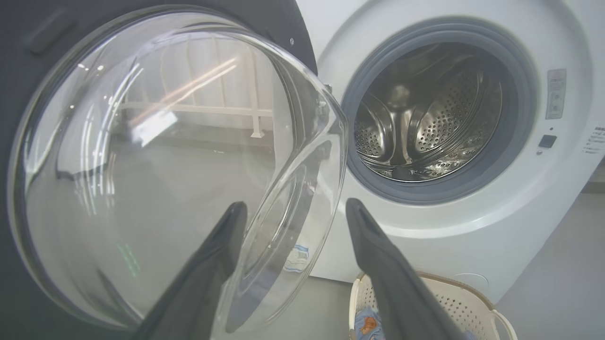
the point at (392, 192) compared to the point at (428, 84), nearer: point at (392, 192)
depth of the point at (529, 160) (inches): 16
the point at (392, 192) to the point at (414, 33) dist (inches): 12
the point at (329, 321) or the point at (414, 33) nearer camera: point at (414, 33)
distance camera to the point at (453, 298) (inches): 21
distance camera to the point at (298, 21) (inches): 11
